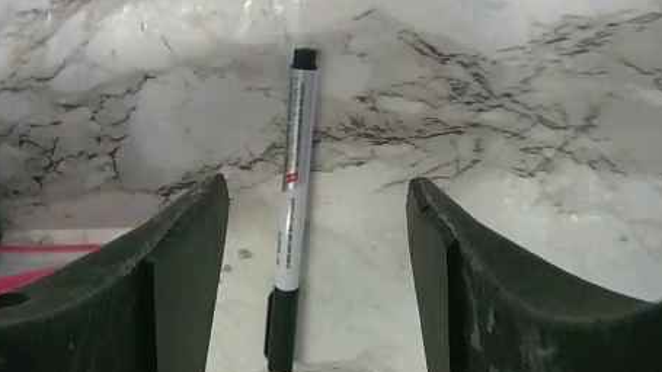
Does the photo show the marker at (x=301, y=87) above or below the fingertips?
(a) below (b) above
b
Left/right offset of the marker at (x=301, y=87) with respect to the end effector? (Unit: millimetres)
Left 8 mm
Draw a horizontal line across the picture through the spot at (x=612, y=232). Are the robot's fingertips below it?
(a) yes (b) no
b
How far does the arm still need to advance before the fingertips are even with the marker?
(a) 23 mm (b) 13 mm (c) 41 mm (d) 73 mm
d
